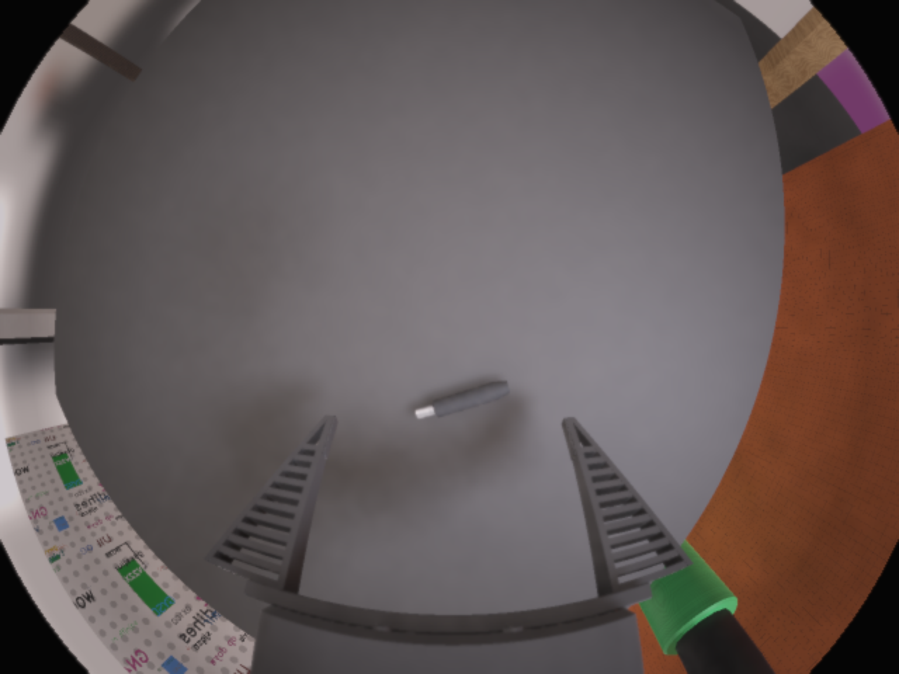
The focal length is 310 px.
range to the plug from gripper tips (millimeters): 23
the spot at (468, 243) separation from fingertips (millimeters): 89
tool tip to the spot at (655, 398) along axis (millimeters): 17
fingertips → the spot at (351, 98) (millimeters): 211
end effector lateral offset to the spot at (655, 398) (millimeters; positive means right): 116
